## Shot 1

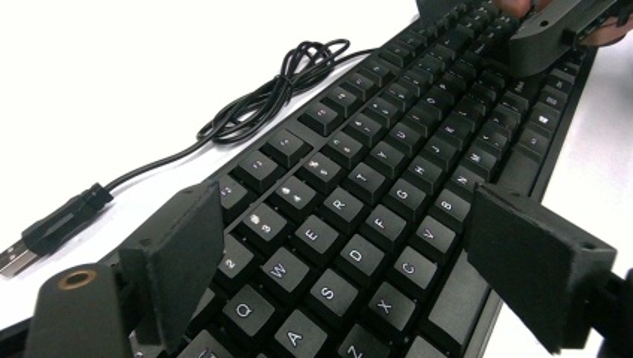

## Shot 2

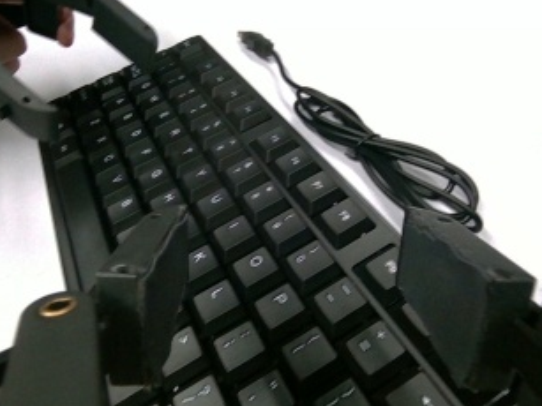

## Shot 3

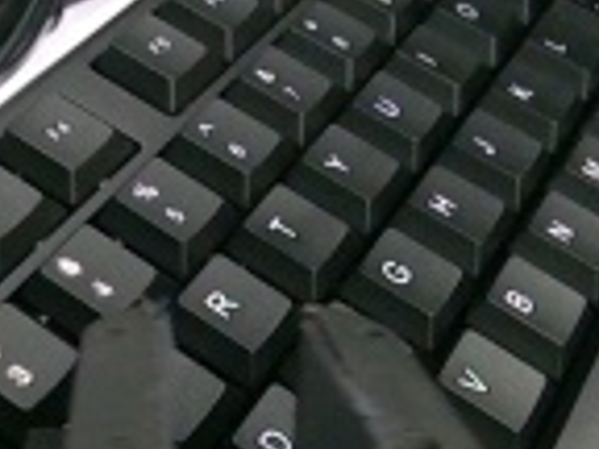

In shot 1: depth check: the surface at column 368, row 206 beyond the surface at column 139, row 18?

Nope.

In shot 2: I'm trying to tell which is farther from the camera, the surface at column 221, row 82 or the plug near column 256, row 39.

It would be the plug near column 256, row 39.

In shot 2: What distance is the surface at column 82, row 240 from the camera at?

The surface at column 82, row 240 sits about 6.7 inches away.

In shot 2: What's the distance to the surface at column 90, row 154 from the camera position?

Close to 8.1 inches.

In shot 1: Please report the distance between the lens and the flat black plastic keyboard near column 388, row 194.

Close to 5.7 inches.

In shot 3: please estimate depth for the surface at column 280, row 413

Depth: 5.0 inches.

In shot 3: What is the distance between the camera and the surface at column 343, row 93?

It's 7.0 inches away.

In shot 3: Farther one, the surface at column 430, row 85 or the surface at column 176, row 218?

That's the surface at column 430, row 85.

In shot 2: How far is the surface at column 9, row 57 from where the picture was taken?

Approximately 8.5 inches.

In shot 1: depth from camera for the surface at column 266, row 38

It's 9.9 inches away.

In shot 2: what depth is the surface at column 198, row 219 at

It's about 6.8 inches away.

